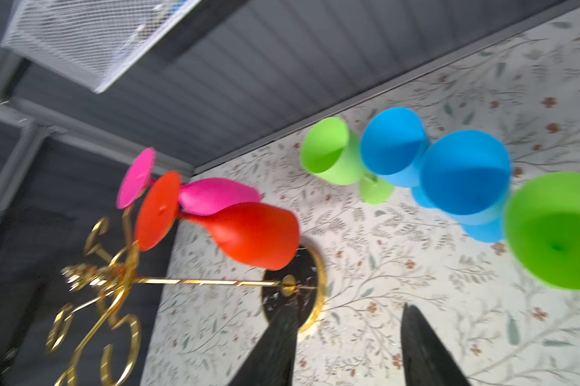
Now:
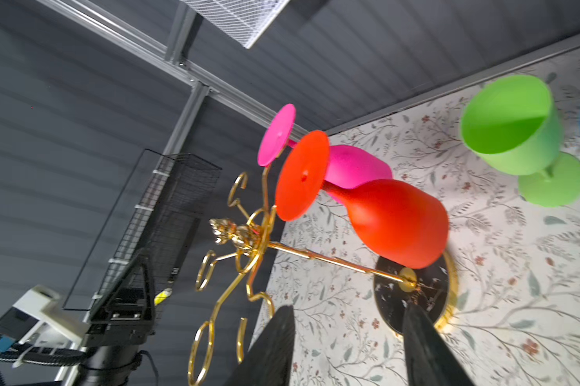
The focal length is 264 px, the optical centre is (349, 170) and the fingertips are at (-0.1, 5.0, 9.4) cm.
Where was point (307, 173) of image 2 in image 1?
[164, 207]
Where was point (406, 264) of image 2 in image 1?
[269, 269]
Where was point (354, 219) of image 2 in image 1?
[217, 239]
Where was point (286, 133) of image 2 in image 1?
[147, 174]
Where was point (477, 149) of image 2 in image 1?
[311, 170]
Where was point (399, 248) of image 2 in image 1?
[258, 257]
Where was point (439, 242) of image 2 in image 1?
[292, 246]
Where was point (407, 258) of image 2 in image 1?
[268, 262]
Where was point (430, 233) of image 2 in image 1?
[283, 240]
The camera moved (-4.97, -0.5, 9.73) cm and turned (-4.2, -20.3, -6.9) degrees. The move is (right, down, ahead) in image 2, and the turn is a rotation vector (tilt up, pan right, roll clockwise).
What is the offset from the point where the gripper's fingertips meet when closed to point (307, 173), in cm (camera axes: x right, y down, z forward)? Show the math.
Same point in image 1: (164, 207)
Lens distortion: small
Corrected for the turn = (164, 207) rotated by (4.2, 20.3, 6.9) degrees = (279, 169)
Shift in x = 279 - 307 = -28 px
Pixels from centre = 279 - 349 = -70 px
Depth = (focal length · move right - pixels from centre · move ahead) / shift = (264 · (-4.97) - (-70) · 9.73) / (-28) = (-1312.08 - (-681.1)) / (-28) = -630.98 / (-28) = 22.5 cm
Right of the camera = (x - centre x) · depth / focal length = (307 - 349) · 22.5 / 264 = -3.6 cm
Down from the camera = (y - centre y) · depth / focal length = (173 - 170) · 22.5 / 264 = 0.3 cm
From the fingertips = (right, down, depth) - fingertips = (-3.6, 0.3, 22.5) - (-0.1, 5.0, 9.4) = (-3.5, -4.7, 13.1) cm
If I closed now, would that point be between the fingertips? no
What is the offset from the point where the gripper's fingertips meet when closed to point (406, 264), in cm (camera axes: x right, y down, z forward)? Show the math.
Same point in image 1: (269, 269)
Lens distortion: small
Corrected for the turn = (269, 269) rotated by (4.2, 20.3, 6.9) degrees = (356, 239)
Shift in x = 356 - 406 = -50 px
Pixels from centre = 356 - 349 = 7 px
Depth = (focal length · move right - pixels from centre · move ahead) / shift = (264 · (-4.97) - 7 · 9.73) / (-50) = (-1312.08 - 68.11) / (-50) = -1380.19 / (-50) = 27.6 cm
Right of the camera ≈ 6.0 cm
Down from the camera ≈ 9.3 cm
From the fingertips = (right, down, depth) - fingertips = (6.0, 9.3, 27.6) - (-0.1, 5.0, 9.4) = (6.1, 4.3, 18.2) cm
If I closed now, would that point be between the fingertips? no
